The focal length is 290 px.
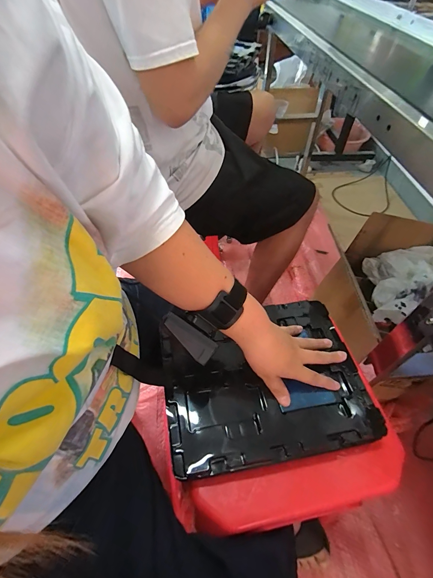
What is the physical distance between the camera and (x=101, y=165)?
0.181 meters

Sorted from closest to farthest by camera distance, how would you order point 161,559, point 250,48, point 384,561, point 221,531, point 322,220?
point 161,559
point 221,531
point 384,561
point 250,48
point 322,220

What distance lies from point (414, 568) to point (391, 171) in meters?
1.709

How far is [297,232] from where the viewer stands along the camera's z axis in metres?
0.826

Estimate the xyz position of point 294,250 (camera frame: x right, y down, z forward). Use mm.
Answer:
(226, -109, 846)

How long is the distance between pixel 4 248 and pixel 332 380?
397mm

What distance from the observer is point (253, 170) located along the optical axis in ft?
2.158

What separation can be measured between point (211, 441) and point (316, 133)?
1.794 meters

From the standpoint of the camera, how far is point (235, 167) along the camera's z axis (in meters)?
0.648

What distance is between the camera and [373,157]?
66.02 inches

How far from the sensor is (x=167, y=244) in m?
0.271

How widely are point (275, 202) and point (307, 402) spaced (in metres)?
0.456

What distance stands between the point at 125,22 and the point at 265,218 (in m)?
0.429

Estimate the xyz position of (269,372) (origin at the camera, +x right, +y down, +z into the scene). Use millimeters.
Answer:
(65, 104, 353)

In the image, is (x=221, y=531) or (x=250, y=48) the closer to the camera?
(x=221, y=531)

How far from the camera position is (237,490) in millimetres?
350

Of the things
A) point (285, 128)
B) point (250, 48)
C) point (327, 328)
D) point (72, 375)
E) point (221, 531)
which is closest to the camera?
point (72, 375)

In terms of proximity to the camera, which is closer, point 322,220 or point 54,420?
point 54,420

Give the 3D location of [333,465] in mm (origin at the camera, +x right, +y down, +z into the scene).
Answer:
(153, 231, 370)

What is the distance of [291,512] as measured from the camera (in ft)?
1.121

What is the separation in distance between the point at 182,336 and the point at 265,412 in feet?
0.545

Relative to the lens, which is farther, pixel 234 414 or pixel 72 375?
pixel 234 414

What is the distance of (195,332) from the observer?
0.321m
